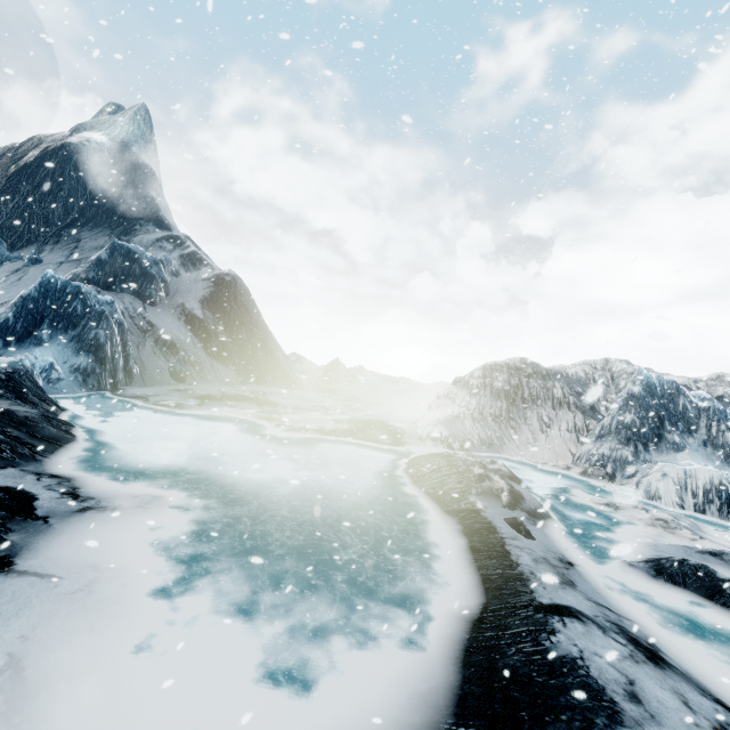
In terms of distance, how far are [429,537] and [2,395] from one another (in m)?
13.6

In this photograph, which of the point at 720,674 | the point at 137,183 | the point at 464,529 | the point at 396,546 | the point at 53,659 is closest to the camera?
the point at 53,659

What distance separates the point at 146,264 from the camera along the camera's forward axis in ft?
98.0

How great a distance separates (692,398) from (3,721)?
2507cm

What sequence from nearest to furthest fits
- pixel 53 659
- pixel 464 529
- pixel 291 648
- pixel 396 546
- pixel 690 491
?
1. pixel 53 659
2. pixel 291 648
3. pixel 396 546
4. pixel 464 529
5. pixel 690 491

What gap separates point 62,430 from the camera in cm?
1029

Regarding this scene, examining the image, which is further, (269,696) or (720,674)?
(720,674)

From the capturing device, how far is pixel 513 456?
674 inches

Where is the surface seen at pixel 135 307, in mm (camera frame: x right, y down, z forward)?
(-16913, -4239, 26859)

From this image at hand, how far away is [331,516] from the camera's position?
26.9 feet

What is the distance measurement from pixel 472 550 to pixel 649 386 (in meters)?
17.4

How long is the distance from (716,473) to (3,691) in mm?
17596

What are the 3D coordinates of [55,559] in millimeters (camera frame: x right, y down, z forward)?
(-4130, 2593, 4867)

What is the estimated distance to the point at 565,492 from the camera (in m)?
12.5

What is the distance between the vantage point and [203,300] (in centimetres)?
3228

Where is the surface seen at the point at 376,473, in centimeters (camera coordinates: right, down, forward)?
(39, 352, 1178)

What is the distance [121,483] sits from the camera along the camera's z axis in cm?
791

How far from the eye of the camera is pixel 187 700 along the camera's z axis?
11.2ft

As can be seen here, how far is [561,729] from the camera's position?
3100mm

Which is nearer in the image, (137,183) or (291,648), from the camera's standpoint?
(291,648)

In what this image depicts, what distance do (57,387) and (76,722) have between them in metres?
18.1

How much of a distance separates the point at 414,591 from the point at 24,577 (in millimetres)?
5110

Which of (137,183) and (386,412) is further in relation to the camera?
(137,183)
